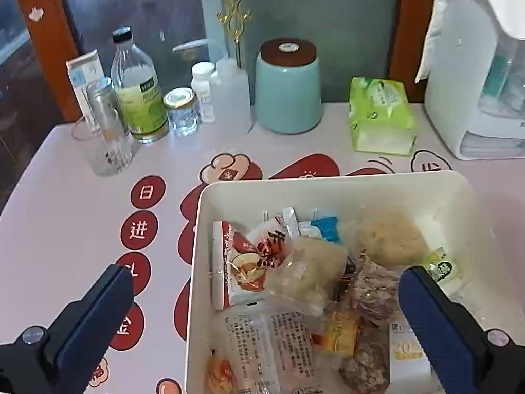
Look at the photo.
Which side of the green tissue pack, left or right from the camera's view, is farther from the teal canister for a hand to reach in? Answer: right
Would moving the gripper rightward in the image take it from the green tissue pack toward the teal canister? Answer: no
